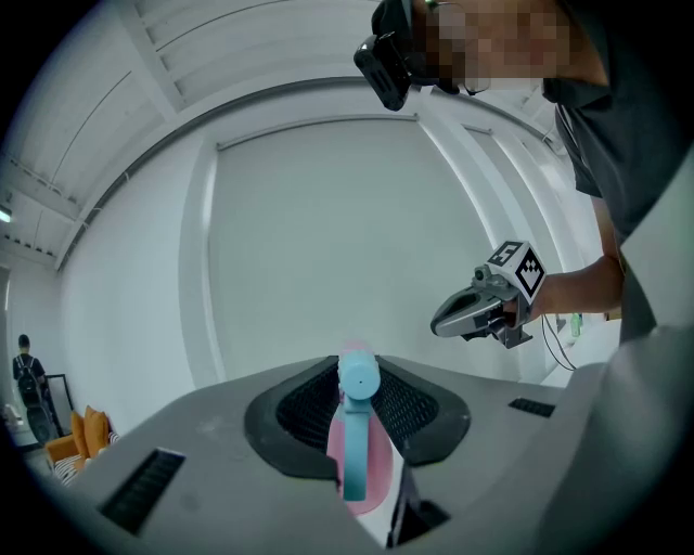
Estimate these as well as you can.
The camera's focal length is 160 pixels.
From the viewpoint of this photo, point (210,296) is 25 inches away.
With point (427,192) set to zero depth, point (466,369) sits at -7 inches.
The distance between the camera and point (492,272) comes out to 8 inches.
